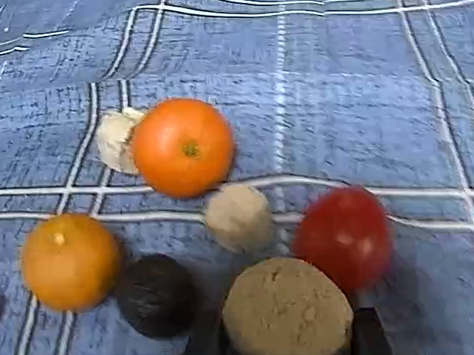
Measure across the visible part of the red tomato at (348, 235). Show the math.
Physical size: about 2.8 cm
Opposite edges: (309, 206), (389, 266)
Size in the image = sqrt((389 - 309)^2 + (266 - 206)^2) = 100 px
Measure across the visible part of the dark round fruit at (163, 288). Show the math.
Physical size: about 2.5 cm
Opposite edges: (141, 334), (178, 259)
Size in the image = sqrt((178 - 141)^2 + (334 - 259)^2) = 84 px
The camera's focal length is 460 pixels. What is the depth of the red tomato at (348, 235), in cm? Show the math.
Distance = focal length * physical size / size in the image = 460 * 2.8 / 100 = 12.9 cm
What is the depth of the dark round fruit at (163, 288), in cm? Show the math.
Distance = focal length * physical size / size in the image = 460 * 2.5 / 84 = 13.7 cm
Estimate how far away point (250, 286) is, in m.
0.108
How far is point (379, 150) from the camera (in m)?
0.177
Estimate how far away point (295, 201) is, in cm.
16.3
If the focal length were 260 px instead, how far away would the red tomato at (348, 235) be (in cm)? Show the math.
Distance = focal length * physical size / size in the image = 260 * 2.8 / 100 = 7.3 cm
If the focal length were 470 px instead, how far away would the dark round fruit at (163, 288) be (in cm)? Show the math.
Distance = focal length * physical size / size in the image = 470 * 2.5 / 84 = 14.0 cm
